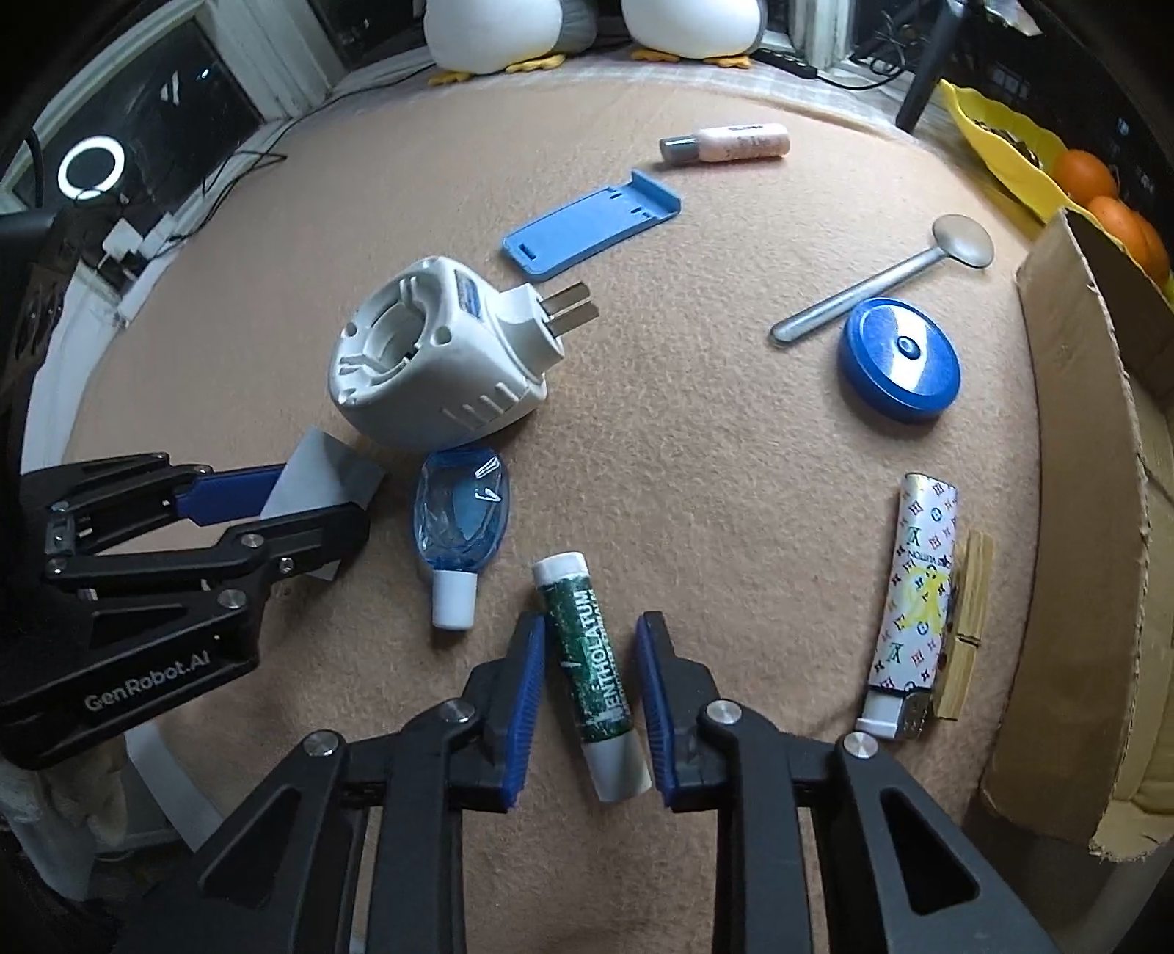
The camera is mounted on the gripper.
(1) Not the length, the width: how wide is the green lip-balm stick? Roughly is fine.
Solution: 13 millimetres
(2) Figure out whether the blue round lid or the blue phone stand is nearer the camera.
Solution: the blue round lid
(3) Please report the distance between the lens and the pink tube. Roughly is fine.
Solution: 166 millimetres
